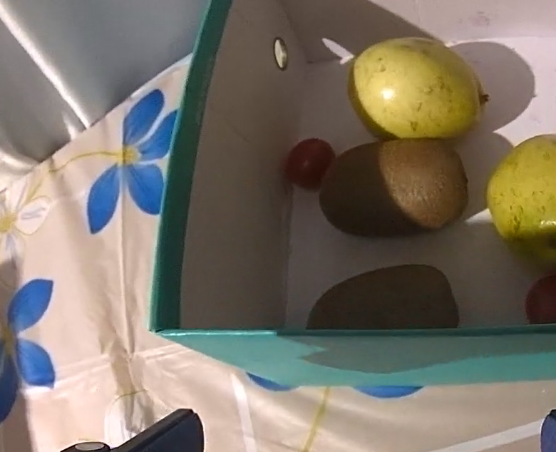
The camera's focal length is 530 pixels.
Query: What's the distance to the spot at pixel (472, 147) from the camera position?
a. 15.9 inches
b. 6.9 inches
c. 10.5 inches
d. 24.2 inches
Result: c.
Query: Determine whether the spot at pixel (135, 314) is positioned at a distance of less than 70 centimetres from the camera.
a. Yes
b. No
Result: a.
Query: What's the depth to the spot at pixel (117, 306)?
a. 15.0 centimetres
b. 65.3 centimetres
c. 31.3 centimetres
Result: c.
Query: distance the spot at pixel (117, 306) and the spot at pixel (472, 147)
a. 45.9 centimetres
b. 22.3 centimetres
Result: b.
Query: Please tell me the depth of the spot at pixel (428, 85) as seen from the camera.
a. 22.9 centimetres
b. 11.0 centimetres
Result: a.
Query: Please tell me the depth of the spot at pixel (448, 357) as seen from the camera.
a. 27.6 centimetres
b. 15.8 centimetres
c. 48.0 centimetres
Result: b.
